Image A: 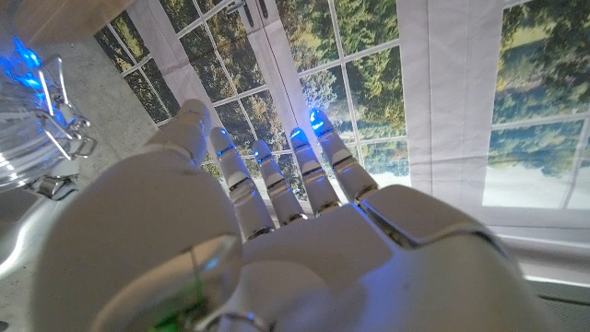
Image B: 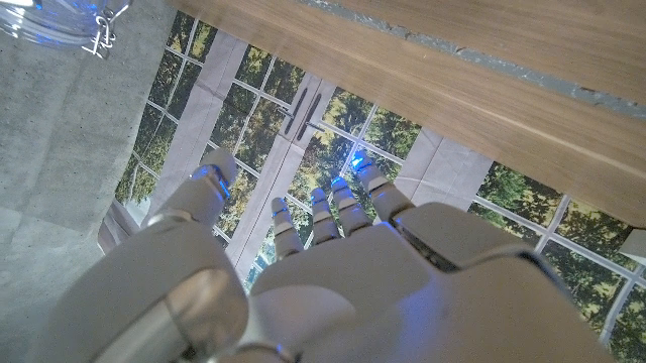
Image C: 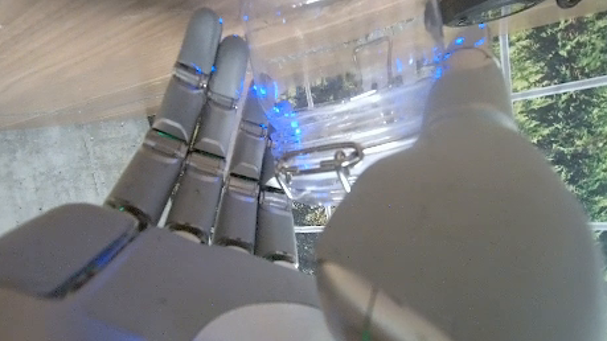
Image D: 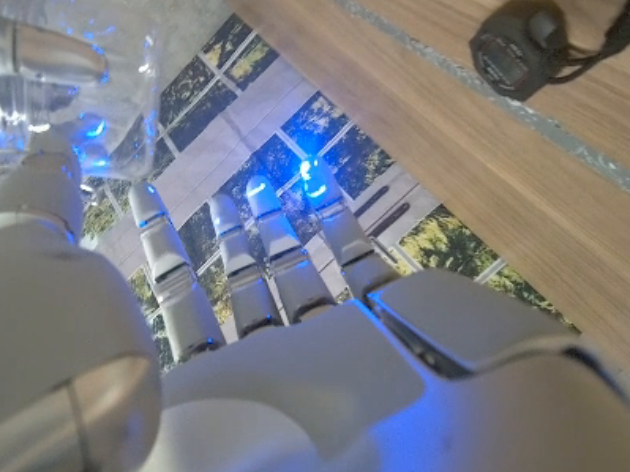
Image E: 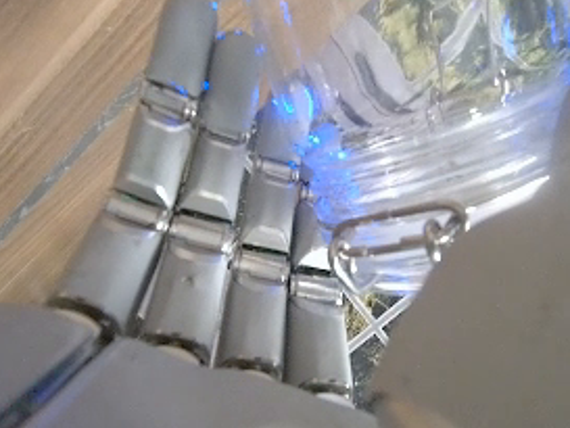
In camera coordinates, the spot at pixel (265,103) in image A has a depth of 61 cm.
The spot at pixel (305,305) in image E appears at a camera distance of 12 cm.
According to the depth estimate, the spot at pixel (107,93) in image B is 78 cm from the camera.
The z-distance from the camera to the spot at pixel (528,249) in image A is 50 cm.
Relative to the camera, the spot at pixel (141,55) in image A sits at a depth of 70 cm.
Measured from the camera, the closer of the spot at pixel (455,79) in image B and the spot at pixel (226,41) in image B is the spot at pixel (455,79) in image B.
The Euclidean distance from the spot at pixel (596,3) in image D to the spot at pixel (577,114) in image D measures 8 cm.
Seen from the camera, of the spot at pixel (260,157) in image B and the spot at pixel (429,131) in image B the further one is the spot at pixel (260,157) in image B.
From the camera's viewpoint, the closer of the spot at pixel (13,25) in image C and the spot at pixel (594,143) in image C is the spot at pixel (13,25) in image C.
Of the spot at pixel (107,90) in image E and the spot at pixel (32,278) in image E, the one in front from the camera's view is the spot at pixel (107,90) in image E.
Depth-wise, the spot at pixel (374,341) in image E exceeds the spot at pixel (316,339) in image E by 49 cm.
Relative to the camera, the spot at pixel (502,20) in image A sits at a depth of 34 cm.
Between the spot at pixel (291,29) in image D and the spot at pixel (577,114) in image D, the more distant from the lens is the spot at pixel (291,29) in image D.
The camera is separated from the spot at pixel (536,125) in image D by 33 cm.
